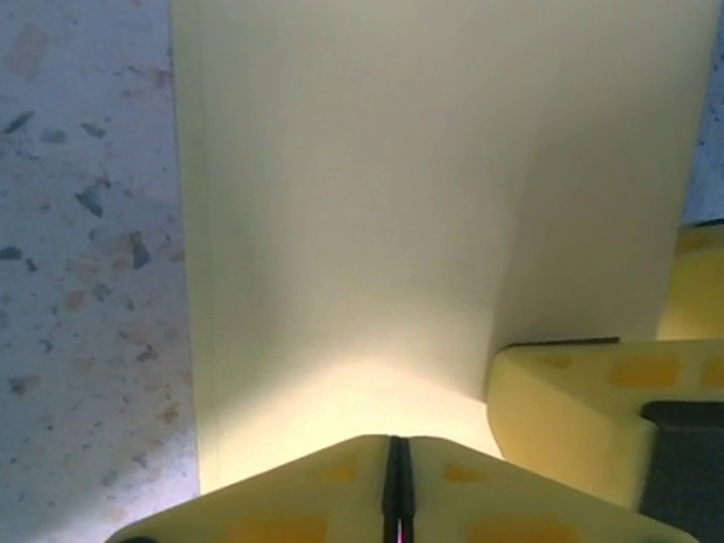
the sheet at <444, 112> distance from viewpoint	4 inches.
range to pixel <546, 135>	4 inches.
pixel <288, 126> depth estimate	4 inches.
